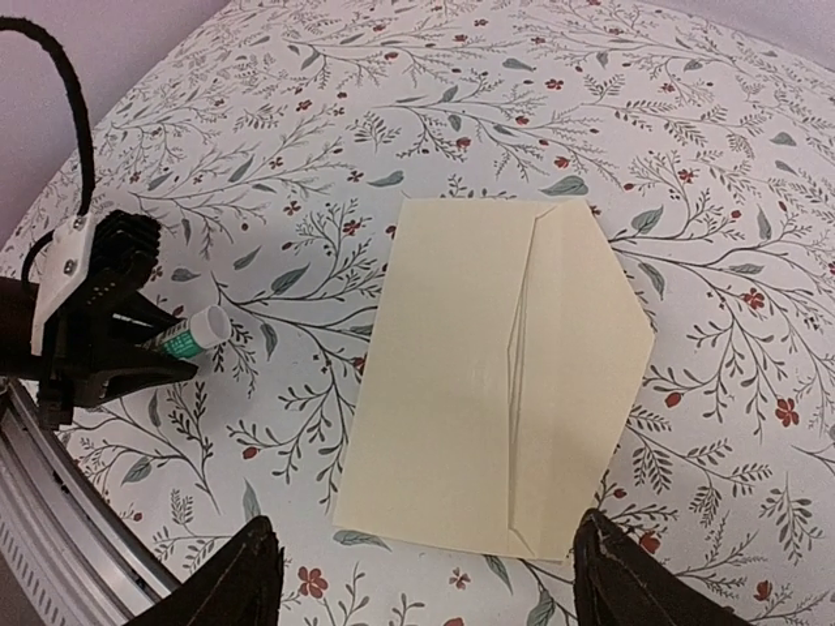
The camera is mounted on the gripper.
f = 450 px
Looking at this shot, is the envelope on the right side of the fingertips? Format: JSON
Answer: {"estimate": true}
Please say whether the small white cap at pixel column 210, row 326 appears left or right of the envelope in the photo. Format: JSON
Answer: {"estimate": "left"}
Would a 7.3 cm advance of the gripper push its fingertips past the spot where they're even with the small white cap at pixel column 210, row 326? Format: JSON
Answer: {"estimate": false}
